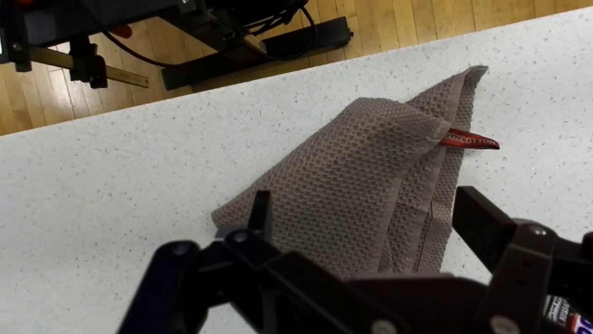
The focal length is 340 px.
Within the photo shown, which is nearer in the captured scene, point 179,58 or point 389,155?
point 389,155

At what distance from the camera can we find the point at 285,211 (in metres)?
0.266

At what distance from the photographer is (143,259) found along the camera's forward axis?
320 mm

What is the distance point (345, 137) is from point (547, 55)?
171 mm

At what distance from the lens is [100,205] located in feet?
1.042

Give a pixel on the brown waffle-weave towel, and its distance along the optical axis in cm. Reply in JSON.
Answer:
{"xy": [347, 185], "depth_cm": 26.0}

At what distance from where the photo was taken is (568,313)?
264mm

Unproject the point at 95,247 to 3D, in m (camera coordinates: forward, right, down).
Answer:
(0.324, -0.196, 0.081)

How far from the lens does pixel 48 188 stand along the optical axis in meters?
0.321

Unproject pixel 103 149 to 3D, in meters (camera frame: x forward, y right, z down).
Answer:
(0.310, -0.180, -0.013)

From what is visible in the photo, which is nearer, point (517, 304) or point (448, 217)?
point (517, 304)

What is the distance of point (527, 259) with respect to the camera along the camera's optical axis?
0.296 feet

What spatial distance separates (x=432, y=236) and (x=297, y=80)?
0.171 metres

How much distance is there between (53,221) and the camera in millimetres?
325

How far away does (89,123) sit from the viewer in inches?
12.16

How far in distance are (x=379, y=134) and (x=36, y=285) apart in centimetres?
36.1

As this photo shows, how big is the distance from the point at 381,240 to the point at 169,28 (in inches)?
45.39

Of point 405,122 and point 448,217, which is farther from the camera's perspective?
point 448,217
